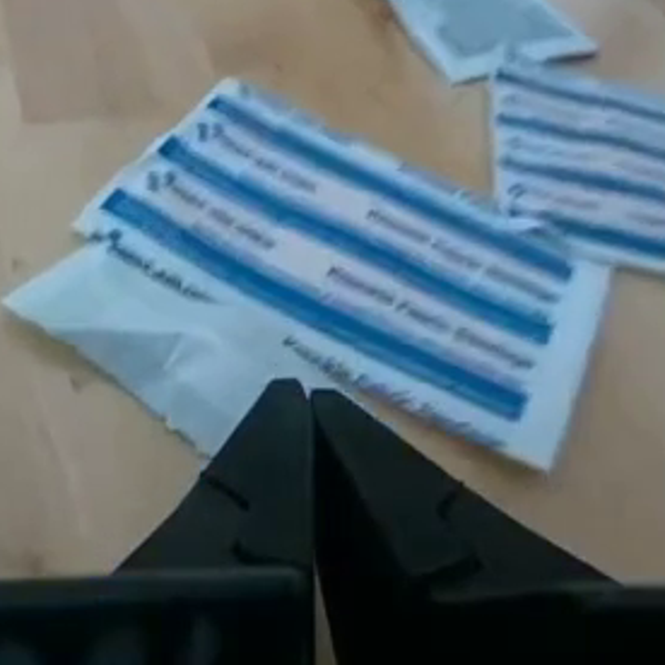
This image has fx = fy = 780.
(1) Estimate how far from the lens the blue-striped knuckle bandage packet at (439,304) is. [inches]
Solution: 5.5 in
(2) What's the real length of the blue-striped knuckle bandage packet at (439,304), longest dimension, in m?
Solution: 0.089 m
